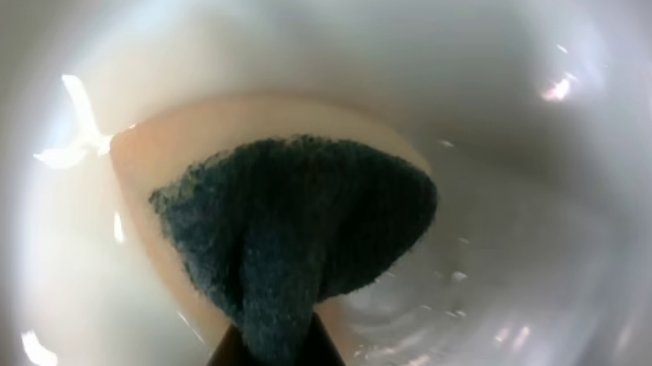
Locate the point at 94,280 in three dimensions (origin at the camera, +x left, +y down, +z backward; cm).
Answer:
(4.7, 2.0, -8.7)

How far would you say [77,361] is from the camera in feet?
0.293

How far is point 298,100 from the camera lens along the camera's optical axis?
9.3 cm

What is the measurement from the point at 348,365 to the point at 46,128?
0.088 metres

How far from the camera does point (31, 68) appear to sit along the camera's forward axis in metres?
0.080

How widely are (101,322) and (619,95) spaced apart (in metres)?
0.133

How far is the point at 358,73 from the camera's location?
0.097 meters

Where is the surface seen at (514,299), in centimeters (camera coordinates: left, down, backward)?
(-5.0, 3.1, -12.7)

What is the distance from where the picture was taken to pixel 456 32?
0.105m

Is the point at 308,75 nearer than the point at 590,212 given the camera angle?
Yes

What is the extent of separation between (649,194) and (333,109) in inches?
3.52

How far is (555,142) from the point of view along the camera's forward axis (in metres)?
0.120

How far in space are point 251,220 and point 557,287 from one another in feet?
0.309

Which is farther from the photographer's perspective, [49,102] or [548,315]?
[548,315]

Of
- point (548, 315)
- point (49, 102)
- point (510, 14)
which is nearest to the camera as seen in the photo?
point (49, 102)

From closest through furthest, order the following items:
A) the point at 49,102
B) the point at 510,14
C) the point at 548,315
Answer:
1. the point at 49,102
2. the point at 510,14
3. the point at 548,315

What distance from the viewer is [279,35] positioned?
90 mm

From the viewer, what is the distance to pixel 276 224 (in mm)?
78

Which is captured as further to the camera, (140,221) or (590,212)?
(590,212)

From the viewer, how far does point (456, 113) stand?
0.109 meters

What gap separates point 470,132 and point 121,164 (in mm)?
79

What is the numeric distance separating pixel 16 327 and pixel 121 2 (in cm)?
6.8

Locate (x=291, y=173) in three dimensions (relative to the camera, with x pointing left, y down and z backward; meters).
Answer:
(0.006, -0.002, -0.078)
